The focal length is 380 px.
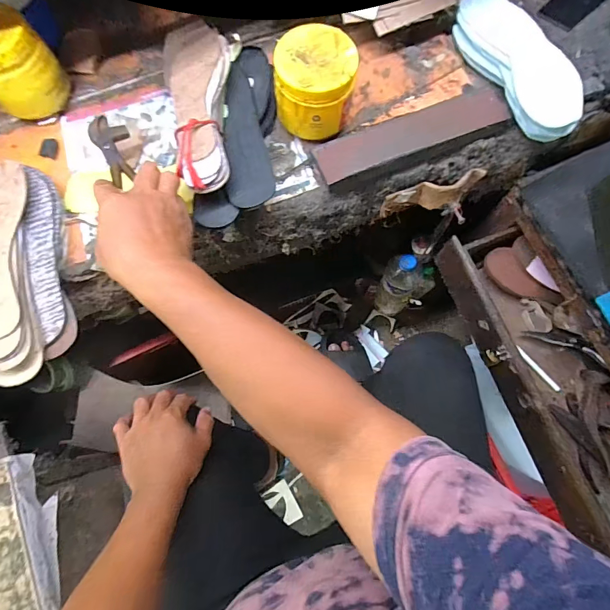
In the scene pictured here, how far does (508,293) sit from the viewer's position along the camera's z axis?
65.0 centimetres

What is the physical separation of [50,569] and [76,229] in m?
0.506

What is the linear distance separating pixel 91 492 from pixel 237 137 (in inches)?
29.33

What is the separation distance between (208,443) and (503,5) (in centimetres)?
69.5

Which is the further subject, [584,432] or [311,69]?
[584,432]

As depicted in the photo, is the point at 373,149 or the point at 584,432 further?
the point at 584,432

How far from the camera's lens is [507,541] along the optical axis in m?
0.191

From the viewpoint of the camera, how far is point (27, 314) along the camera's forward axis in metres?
0.425

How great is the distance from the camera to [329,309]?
1.058 meters

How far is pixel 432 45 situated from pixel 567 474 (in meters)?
0.624

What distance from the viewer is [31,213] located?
458 millimetres

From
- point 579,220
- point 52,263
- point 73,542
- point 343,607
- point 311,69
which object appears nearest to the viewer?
point 343,607

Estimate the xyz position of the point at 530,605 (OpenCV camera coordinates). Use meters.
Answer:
(0.098, 0.131, 0.164)

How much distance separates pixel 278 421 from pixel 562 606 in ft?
0.636

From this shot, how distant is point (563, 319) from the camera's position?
0.602 m

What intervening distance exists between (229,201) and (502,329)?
1.440 ft

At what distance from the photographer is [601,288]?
511mm

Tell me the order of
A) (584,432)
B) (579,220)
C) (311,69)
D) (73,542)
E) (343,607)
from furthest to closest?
(73,542)
(584,432)
(579,220)
(311,69)
(343,607)

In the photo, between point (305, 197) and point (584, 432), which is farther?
point (584, 432)

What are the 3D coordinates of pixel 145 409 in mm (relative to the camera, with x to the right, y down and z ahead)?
(-224, 146, 529)

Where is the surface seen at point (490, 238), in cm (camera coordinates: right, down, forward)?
(30.2, -10.8, 61.2)

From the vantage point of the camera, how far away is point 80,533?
2.243 ft

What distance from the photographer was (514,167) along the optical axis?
53.4 centimetres
